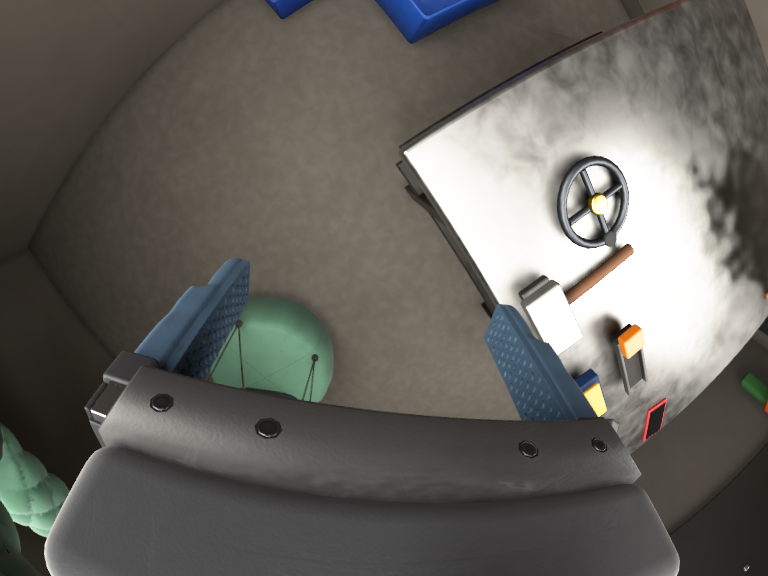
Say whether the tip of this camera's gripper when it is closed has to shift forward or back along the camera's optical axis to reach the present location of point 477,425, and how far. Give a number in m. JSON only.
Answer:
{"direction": "back", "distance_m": 0.087}

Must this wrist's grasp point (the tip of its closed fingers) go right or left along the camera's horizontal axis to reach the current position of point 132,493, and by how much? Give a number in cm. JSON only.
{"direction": "left", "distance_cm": 3.2}

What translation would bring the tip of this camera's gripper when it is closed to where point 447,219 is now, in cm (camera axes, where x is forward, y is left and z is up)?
(32.6, -9.3, 10.2)

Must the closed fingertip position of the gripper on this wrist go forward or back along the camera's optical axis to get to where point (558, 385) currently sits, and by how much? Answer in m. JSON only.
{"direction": "back", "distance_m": 0.048}

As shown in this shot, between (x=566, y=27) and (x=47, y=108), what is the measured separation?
1978 mm

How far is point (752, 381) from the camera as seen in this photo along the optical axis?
44.13 inches

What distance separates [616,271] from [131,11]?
4.662ft

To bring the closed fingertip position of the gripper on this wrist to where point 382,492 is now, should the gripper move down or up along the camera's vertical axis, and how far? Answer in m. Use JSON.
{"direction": "down", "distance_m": 0.026}

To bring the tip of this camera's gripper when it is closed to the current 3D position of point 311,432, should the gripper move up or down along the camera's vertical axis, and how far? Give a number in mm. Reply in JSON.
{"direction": "down", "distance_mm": 19}

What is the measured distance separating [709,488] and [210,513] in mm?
2157

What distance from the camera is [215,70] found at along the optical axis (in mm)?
1029

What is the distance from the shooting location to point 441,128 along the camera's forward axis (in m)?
0.427

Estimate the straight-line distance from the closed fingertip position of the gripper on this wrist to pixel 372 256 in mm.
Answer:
1230

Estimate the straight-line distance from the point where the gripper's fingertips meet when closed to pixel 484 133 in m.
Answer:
0.382

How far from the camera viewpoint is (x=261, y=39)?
1006 mm

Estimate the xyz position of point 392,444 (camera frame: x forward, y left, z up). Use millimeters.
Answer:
(58, -2, -28)

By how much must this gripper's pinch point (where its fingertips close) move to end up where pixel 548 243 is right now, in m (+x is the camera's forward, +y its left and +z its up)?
(0.351, -0.262, 0.076)

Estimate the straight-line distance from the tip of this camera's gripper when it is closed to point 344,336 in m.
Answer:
1.374

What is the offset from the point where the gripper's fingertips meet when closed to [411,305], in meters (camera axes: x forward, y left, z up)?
(1.321, -0.120, -0.068)

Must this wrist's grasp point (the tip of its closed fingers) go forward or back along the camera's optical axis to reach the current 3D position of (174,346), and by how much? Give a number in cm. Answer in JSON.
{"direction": "back", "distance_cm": 7.0}
